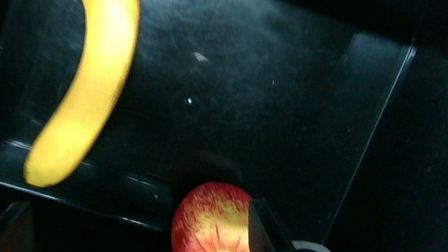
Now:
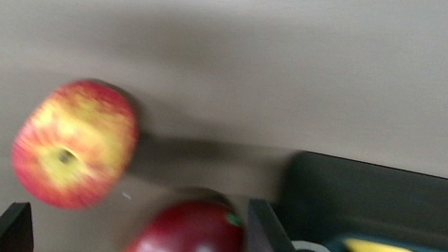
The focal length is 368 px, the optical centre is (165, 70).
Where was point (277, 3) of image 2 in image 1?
out of view
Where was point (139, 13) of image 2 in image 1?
out of view
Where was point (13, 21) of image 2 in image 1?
out of view
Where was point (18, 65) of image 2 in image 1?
out of view
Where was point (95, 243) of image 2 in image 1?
out of view
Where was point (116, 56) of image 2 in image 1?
out of view
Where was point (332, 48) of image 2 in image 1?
out of view
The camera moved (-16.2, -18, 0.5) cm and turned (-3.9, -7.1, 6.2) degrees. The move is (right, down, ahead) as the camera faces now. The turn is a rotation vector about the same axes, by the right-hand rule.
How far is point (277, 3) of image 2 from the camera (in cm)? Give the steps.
In image 1: out of view, so can't triangulate
Estimated depth ~ 23.5 cm
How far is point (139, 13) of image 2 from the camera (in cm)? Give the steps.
In image 1: out of view, so can't triangulate
Estimated depth ~ 24.3 cm
